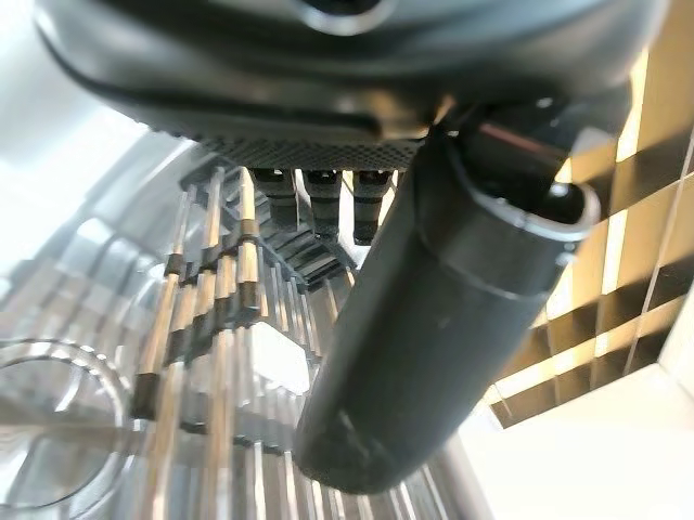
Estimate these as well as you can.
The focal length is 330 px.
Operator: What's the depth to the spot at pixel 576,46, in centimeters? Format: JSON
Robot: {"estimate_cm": 4.2}
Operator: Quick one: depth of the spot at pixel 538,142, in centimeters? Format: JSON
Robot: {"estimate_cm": 4.9}
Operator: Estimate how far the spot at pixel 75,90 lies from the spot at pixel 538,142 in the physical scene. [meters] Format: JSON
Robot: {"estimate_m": 0.373}
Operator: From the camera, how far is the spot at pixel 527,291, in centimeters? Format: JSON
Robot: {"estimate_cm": 5.3}
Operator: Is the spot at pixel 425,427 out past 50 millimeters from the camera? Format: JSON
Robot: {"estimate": true}
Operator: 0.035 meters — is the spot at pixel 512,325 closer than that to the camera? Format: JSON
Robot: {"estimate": false}
